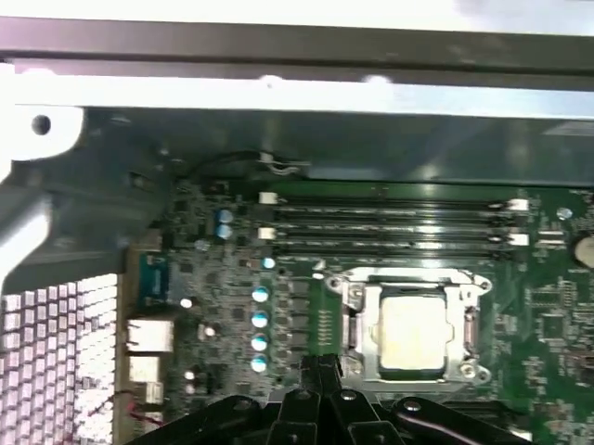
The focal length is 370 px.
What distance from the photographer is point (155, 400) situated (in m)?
0.210

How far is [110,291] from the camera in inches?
7.27

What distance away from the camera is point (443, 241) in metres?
0.230

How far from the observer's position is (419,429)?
0.332ft

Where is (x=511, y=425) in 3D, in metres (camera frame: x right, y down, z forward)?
(0.128, 0.118, 0.216)

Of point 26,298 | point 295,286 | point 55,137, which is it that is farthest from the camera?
point 295,286

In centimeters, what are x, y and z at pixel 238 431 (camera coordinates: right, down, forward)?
(-1.5, 5.4, 9.6)

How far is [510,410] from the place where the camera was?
22.3 centimetres

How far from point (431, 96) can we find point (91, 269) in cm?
15.4

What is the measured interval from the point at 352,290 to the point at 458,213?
8.3 centimetres

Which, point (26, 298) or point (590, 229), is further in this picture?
point (590, 229)

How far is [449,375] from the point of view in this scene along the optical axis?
0.223 meters

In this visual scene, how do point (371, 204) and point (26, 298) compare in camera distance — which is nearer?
point (26, 298)

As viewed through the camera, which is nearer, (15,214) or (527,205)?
(15,214)

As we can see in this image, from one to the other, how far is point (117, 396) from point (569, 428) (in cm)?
27.1

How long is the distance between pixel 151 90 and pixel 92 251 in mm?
85

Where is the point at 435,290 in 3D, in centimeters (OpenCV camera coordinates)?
(8.6, 3.9, 22.5)

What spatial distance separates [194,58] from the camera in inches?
3.13

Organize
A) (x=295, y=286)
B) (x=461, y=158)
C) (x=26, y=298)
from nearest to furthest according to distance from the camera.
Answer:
(x=26, y=298) → (x=461, y=158) → (x=295, y=286)

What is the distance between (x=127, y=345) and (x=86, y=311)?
0.043m

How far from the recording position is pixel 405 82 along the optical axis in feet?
0.265

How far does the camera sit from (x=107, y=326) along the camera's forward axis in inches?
7.13

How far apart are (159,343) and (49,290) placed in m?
0.075
